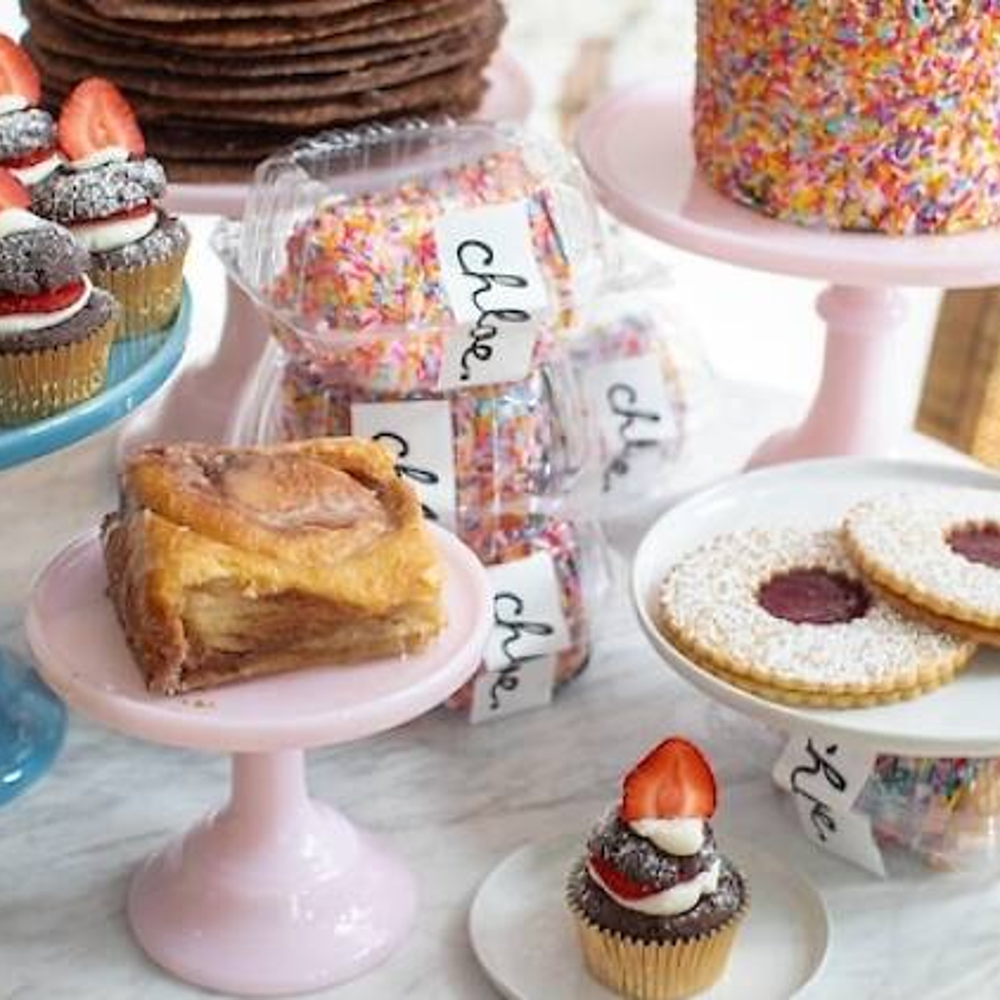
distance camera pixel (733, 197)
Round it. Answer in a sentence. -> Pixel (733, 197) lies at roughly 148 cm from the camera.
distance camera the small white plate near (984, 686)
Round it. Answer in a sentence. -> The small white plate near (984, 686) lies at roughly 132 cm from the camera.
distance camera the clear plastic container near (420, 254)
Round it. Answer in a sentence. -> The clear plastic container near (420, 254) lies at roughly 138 cm from the camera.
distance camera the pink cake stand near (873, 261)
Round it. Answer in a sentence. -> The pink cake stand near (873, 261) lies at roughly 141 cm from the camera.
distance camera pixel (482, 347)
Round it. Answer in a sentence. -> Pixel (482, 347) lies at roughly 138 cm from the camera.
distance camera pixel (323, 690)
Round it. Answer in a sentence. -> Pixel (323, 690) lies at roughly 124 cm from the camera.
